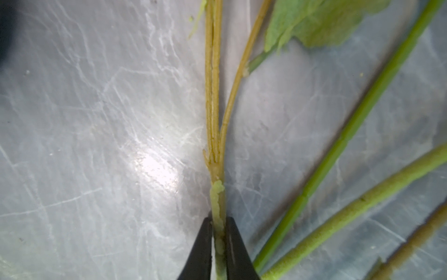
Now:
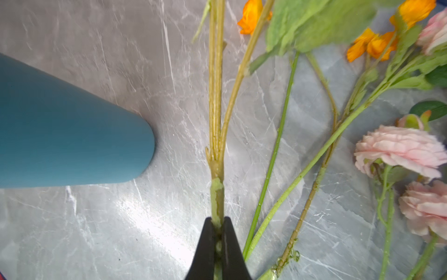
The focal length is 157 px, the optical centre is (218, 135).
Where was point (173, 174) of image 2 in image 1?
[86, 102]
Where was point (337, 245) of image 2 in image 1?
out of view
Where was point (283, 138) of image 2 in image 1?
[428, 26]
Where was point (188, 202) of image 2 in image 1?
[135, 177]
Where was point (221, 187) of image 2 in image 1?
moved
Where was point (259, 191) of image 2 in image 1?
[314, 167]
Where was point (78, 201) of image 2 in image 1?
out of view
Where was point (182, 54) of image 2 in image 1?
out of view
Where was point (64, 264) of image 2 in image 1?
out of view
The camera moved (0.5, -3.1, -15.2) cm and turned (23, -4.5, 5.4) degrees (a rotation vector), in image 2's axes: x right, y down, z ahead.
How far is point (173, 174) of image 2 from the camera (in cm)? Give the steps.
Same point in image 1: (86, 102)
Lens distortion: small
With the camera's turn undone = (86, 102) rotated by (-23, 4.5, -5.4) degrees = (105, 177)
Parallax in x = 105 − 173 = -68 px
Pixels from centre = 105 − 218 = -113 px
Depth = (focal length × move right − pixels from centre × move ahead) / parallax = (157 × 0.5 − (-113) × (-15.2)) / (-68) = (78.5 − 1717.6) / (-68) = -1639.1 / (-68) = 24.1 cm
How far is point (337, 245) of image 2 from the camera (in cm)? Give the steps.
Same point in image 1: out of view, so can't triangulate
Depth ≈ 20.6 cm
